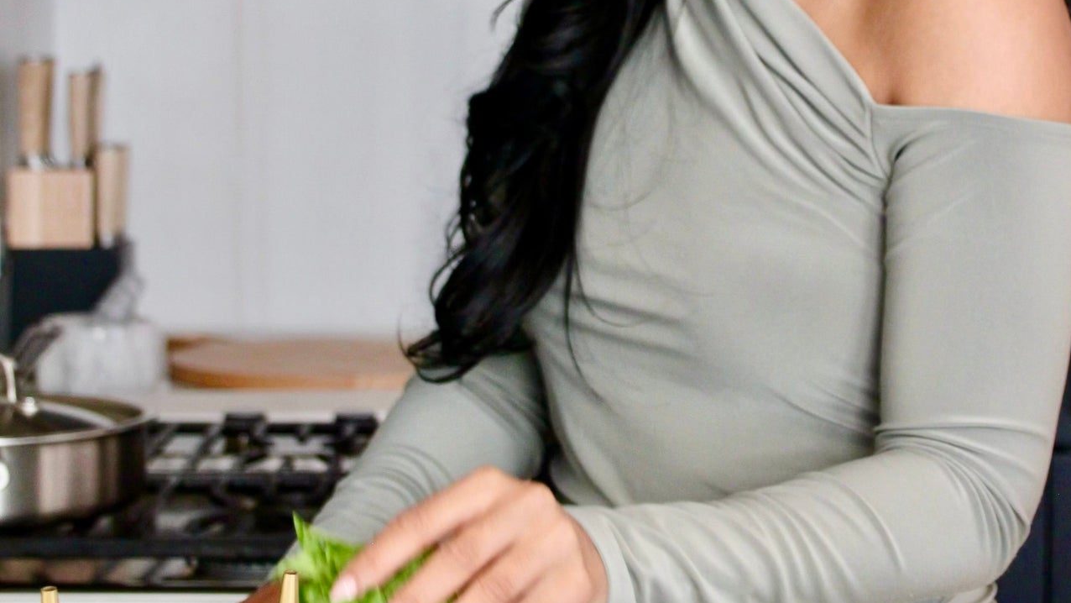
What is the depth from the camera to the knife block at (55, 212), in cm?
271.1
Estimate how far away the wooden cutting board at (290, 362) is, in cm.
272.5
